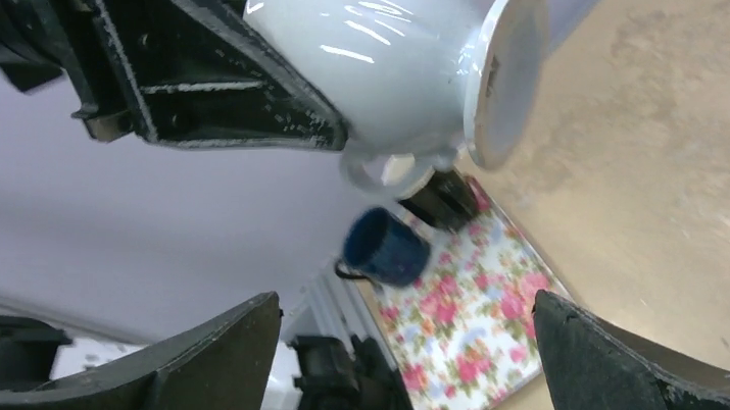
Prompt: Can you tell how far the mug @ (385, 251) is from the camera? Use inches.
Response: 21.6 in.

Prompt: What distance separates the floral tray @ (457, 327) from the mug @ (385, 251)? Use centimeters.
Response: About 12.8 cm.

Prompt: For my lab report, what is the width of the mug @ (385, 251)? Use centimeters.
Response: About 11.3 cm, judging by the image.

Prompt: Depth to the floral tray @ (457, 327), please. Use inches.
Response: About 20.6 in.

